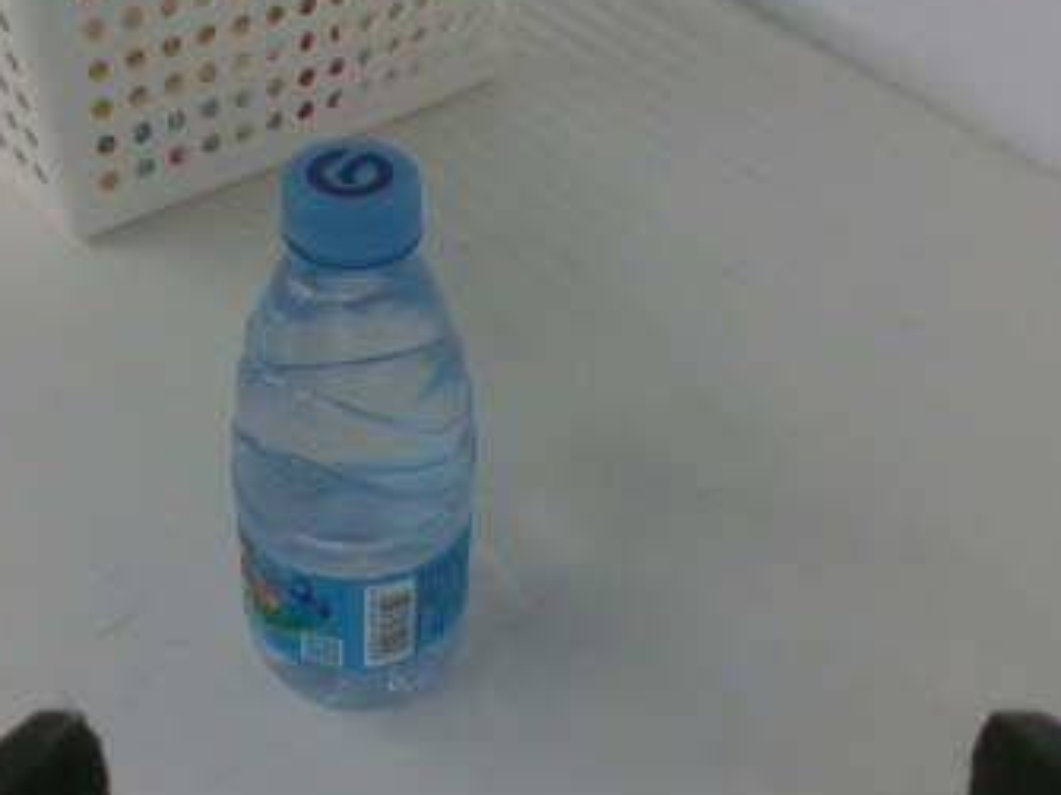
**Question:** For a 4 cm opening, is the bottle at <353, 441> narrow enough? Answer yes or no.
**Answer:** No.

**Question:** Give me the range from the camera to the bottle at <353, 441>.
**Answer:** Around 33.4 cm.

**Question:** So how far away from us is the dustbin at <216, 14> in this picture?
**Answer:** Around 54.7 cm.

